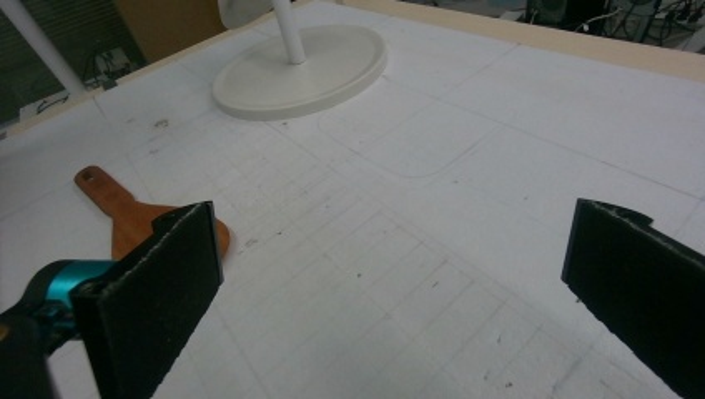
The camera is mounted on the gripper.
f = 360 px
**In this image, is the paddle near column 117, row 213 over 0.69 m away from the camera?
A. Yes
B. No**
B. No

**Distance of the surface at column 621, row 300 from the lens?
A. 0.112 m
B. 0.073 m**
B. 0.073 m

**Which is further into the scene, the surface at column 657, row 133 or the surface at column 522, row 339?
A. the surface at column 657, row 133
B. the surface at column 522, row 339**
A. the surface at column 657, row 133

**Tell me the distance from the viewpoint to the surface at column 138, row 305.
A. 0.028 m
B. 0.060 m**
B. 0.060 m

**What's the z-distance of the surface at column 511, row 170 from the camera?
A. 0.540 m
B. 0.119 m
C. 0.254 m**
C. 0.254 m

